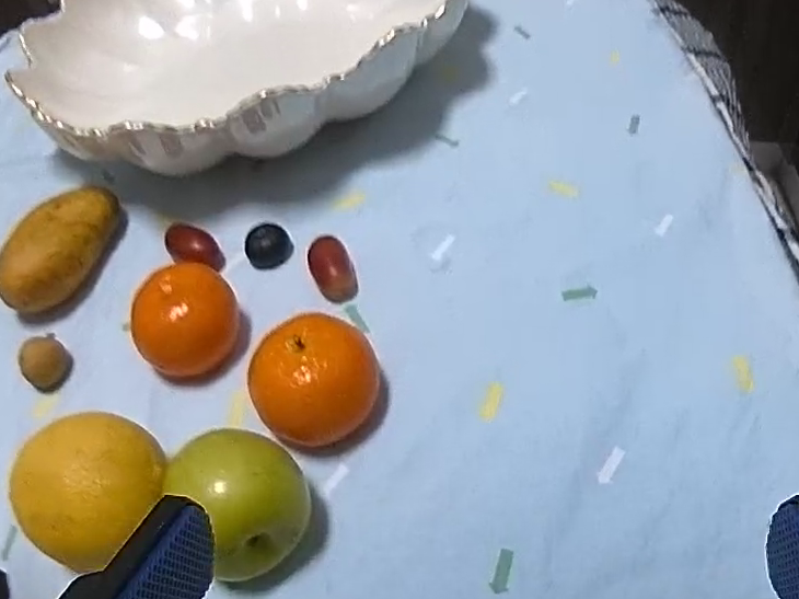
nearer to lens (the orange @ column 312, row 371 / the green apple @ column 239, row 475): green apple
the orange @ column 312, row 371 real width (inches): 1.8
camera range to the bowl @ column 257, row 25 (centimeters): 42.0
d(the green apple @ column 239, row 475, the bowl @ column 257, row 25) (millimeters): 348
